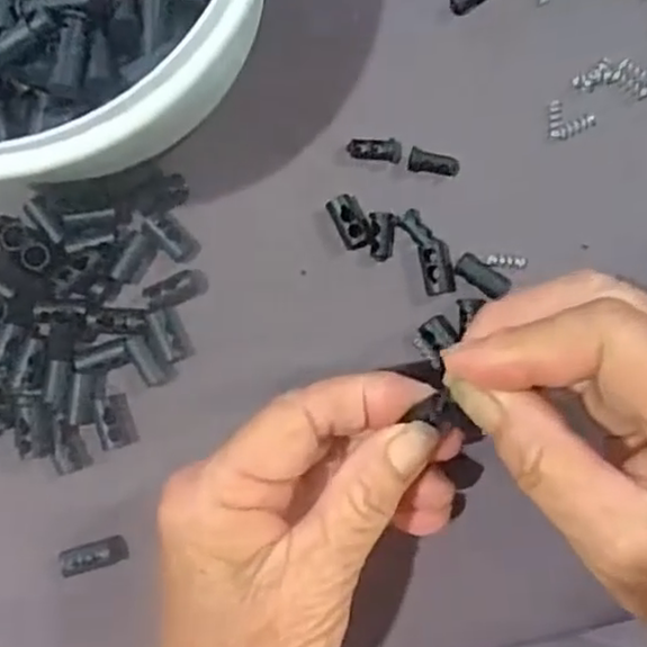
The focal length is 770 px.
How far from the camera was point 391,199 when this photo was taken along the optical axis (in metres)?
0.278

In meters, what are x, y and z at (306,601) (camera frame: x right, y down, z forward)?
(-0.004, 0.075, 0.211)

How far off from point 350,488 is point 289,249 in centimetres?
9.6

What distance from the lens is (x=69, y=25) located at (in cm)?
22.6

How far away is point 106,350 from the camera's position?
27.1 centimetres

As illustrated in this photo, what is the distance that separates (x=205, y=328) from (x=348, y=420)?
76mm

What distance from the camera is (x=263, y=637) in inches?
8.25

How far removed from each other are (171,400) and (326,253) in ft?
0.248

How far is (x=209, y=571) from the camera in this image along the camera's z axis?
0.695 ft

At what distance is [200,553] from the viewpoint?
0.695 feet

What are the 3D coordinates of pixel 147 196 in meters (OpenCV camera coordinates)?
(-0.062, -0.045, 0.275)

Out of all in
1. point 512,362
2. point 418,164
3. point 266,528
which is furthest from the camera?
point 418,164

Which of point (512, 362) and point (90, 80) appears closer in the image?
point (512, 362)

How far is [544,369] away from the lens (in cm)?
19.3

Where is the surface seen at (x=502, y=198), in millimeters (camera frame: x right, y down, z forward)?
(65, -45, 276)

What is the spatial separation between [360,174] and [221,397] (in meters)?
0.094

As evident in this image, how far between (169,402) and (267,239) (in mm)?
67

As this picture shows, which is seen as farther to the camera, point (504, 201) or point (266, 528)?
point (504, 201)

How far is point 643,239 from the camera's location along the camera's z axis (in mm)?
271

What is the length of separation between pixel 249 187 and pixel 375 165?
46mm

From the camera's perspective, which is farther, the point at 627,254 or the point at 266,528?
the point at 627,254

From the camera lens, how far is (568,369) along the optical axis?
18.8 cm

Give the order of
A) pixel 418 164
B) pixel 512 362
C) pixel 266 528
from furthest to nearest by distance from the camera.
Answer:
pixel 418 164 → pixel 266 528 → pixel 512 362
